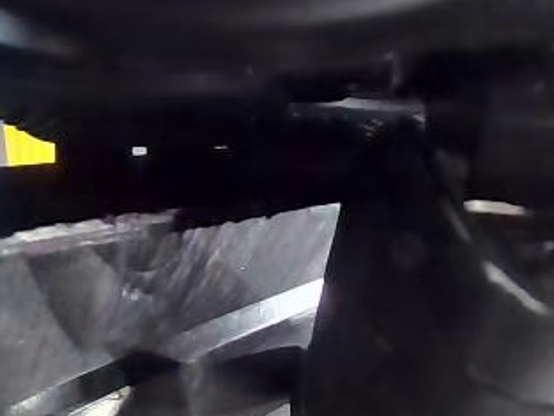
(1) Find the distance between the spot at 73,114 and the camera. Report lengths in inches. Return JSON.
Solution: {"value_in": 2.5}
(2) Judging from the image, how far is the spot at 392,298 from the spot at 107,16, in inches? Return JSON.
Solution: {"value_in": 1.7}
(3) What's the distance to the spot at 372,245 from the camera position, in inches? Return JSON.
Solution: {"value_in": 2.7}
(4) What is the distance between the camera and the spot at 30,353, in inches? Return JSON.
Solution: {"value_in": 2.8}
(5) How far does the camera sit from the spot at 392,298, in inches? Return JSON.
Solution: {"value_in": 2.5}
